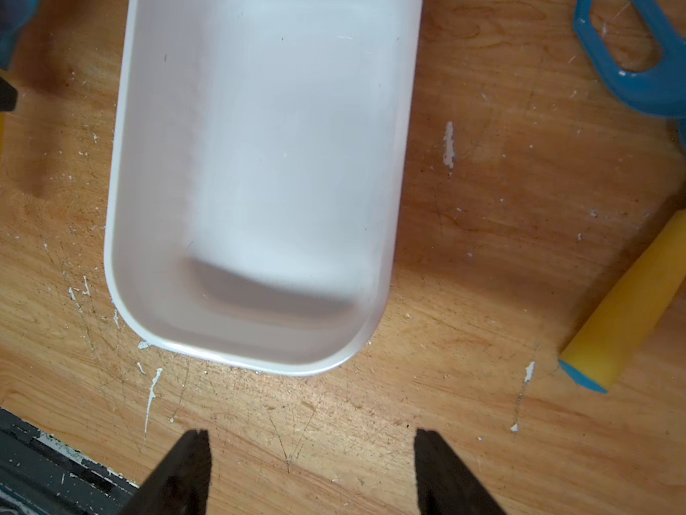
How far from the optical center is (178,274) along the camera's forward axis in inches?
9.44

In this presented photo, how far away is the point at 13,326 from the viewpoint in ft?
0.902

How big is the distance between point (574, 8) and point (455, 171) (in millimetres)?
112

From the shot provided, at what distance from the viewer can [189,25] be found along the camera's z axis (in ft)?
0.750

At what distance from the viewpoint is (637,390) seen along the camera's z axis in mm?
209

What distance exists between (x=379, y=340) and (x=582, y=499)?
145mm

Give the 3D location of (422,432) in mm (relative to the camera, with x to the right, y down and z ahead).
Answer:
(21, 44, 94)

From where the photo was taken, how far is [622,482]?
0.684ft

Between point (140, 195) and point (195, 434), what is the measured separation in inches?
6.63

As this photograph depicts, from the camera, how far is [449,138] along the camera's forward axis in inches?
8.88

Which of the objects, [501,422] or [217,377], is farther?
[217,377]

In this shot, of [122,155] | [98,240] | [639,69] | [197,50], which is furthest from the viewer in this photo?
[98,240]

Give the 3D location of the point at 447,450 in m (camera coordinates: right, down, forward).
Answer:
(0.025, 0.044, 0.084)

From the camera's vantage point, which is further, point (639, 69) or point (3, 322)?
point (3, 322)

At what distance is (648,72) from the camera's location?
202mm

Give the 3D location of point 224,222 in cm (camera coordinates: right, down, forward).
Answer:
(-8.9, -2.5, 24.6)

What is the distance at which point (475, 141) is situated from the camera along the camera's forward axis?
0.223 meters

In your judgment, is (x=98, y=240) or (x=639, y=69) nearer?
(x=639, y=69)

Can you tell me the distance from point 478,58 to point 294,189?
143mm

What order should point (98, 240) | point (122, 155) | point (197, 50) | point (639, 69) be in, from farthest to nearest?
point (98, 240), point (197, 50), point (639, 69), point (122, 155)

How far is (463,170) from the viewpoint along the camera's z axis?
0.735 ft

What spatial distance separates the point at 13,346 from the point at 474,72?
420mm

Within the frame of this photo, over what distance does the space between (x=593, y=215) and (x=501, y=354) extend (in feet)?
0.311
